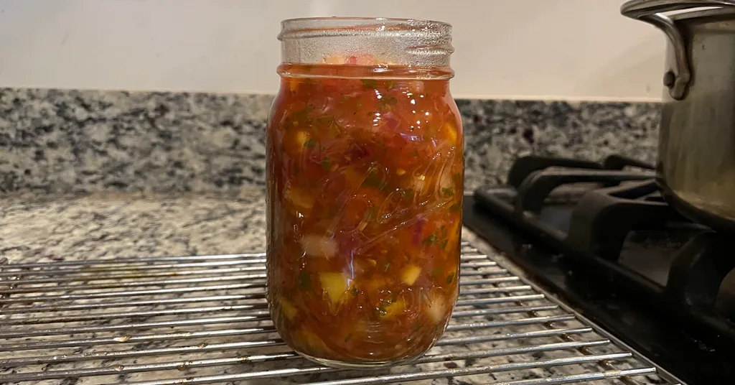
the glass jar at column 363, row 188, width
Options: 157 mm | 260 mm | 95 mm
95 mm
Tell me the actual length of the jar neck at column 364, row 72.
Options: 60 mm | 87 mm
87 mm
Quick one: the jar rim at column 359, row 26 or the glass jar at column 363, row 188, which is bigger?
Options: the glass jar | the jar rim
the glass jar
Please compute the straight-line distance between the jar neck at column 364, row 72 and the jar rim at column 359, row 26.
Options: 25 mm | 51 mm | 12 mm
25 mm
